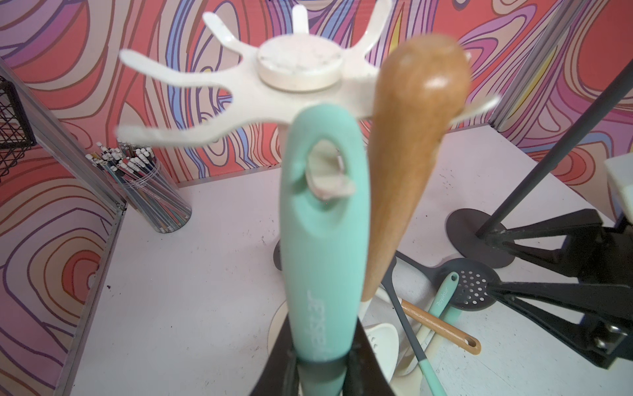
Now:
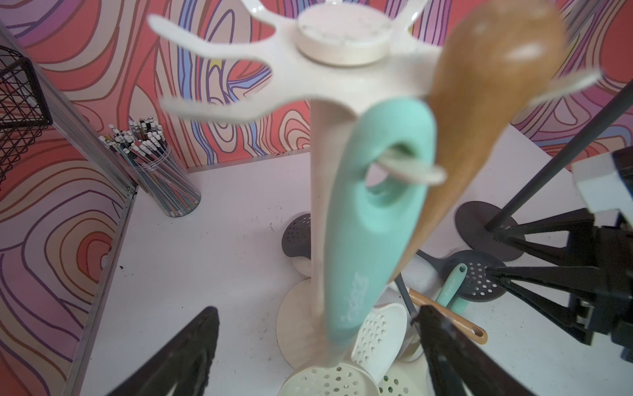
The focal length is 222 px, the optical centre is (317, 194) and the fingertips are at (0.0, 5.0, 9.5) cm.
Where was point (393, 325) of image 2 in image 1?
[384, 347]
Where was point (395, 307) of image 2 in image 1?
[385, 328]
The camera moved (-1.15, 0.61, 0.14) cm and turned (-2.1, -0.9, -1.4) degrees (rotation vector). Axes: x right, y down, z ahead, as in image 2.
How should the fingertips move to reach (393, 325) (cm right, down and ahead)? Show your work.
In image 1: (384, 347)
Lens distortion: small, but non-square pixels can throw off triangulation
Depth: about 24.5 cm
Right of the camera: about 8.3 cm
Down from the camera: about 13.5 cm
From the fingertips = (right, down, depth) - fingertips = (8.3, 13.5, 24.5) - (0.0, 5.0, 9.5) = (8.3, 8.5, 15.0) cm
If I closed now, would that point be between the fingertips? no
